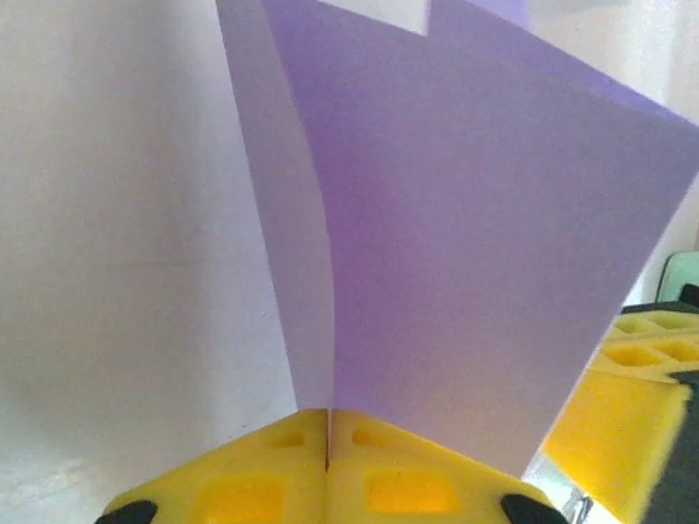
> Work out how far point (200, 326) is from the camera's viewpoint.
about 11.4 cm
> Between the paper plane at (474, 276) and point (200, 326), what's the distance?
about 5.7 cm
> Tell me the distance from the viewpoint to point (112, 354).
about 10.0 cm
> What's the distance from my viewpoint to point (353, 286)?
about 9.4 cm
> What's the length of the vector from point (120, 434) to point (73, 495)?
about 1.2 cm
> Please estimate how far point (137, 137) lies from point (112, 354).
about 4.0 cm
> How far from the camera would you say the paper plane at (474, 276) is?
about 9.4 cm
